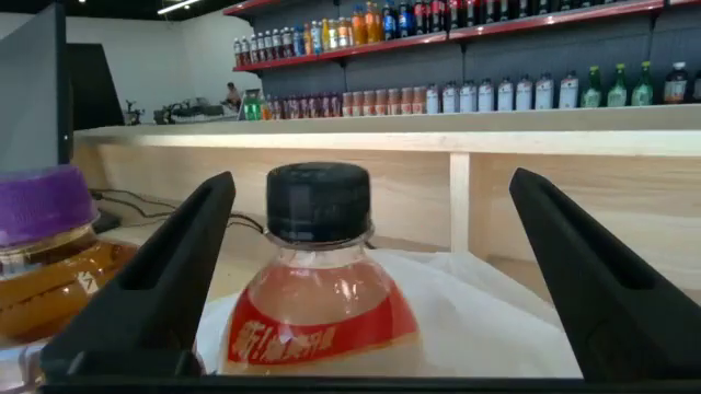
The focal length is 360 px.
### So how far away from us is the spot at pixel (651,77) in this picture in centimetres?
150.6 cm

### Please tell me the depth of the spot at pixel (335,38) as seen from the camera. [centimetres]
207.1 cm

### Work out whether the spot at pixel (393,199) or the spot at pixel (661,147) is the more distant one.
the spot at pixel (393,199)

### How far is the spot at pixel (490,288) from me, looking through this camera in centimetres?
21.6 cm

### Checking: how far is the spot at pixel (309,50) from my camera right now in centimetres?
219.8 cm

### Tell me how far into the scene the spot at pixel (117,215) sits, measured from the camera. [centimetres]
74.2 cm

